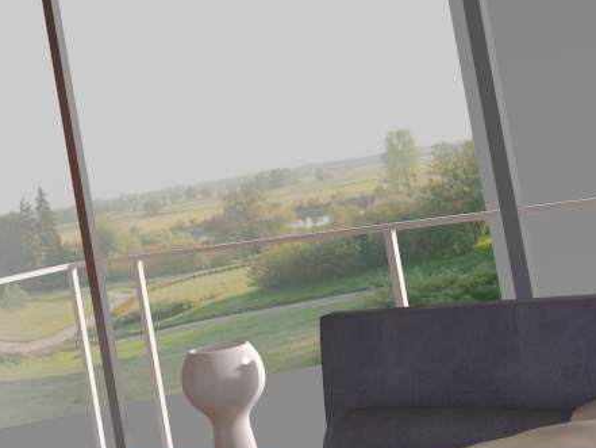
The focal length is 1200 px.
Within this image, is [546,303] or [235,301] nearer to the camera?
[546,303]

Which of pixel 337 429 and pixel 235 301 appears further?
pixel 235 301

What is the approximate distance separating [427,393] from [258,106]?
771 inches

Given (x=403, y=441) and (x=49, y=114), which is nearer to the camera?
(x=403, y=441)

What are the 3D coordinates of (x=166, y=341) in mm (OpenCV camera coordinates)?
(-2399, 2138, 21969)

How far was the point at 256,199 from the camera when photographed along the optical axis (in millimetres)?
22279

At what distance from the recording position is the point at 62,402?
21592mm

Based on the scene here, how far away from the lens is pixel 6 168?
2132cm

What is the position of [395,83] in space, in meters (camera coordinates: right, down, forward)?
(1.84, -2.68, 22.82)

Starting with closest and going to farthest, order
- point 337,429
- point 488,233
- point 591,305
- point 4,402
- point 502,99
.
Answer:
point 591,305, point 337,429, point 502,99, point 4,402, point 488,233

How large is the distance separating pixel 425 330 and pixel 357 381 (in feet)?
0.78

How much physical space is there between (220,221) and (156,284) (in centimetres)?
166

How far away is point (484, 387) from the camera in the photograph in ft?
9.18

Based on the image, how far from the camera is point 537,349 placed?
8.92 ft

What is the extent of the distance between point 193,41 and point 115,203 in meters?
3.34

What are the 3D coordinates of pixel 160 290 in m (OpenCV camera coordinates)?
(-2.52, 1.21, 21.93)

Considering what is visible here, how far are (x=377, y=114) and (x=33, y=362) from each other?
784cm

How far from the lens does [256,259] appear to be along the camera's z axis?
2229 cm

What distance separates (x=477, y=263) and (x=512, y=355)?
67.7 feet

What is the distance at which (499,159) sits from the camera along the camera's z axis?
319cm

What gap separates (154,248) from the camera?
2190 centimetres

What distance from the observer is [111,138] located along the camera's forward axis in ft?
71.2

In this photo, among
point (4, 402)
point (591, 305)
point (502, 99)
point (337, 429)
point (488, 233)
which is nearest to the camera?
point (591, 305)
